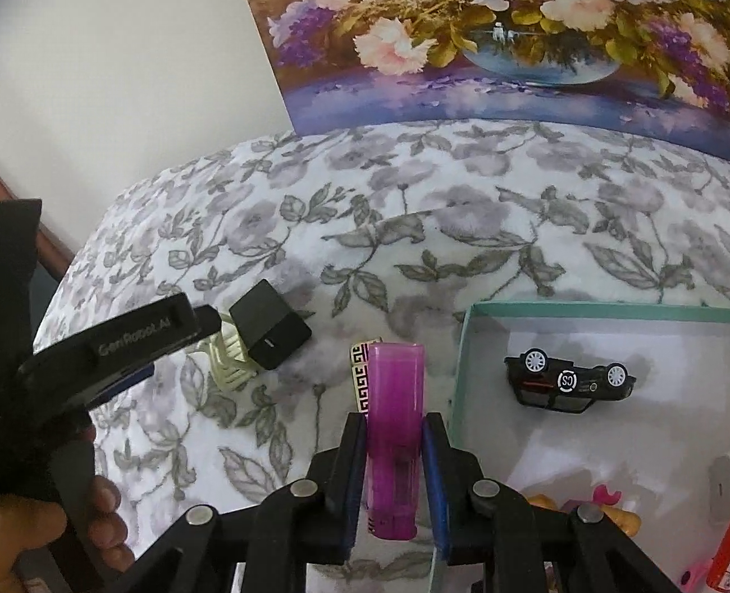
How far do you reckon point [480, 98] is from point [432, 474] in centimeters? Use a full sentence.
The segment joining point [480, 98] and point [432, 474] has a length of 37.7 centimeters.
Depth of point [432, 474] from the viewer in centimeters? Use a full sentence.
The z-distance from the camera to point [432, 474] is 8.6 centimeters.
depth from camera for point [368, 314]
In centimeters, please. Use a full sentence.
Relative to the camera, point [368, 314] sits at a depth of 23.7 centimeters.
Camera-to-point [275, 416] range in centimeters? Use a full sentence.
Relative to the camera, point [275, 416] sits at a depth of 21.4 centimeters.
What distance separates point [327, 299] from the camera in centimeters? Use a full sentence.
The camera sees point [327, 299] at a depth of 25.4 centimeters.
Distance of point [524, 133] from the lens in centimeters? Use a full sentence.
The depth at point [524, 133] is 30.8 centimeters.
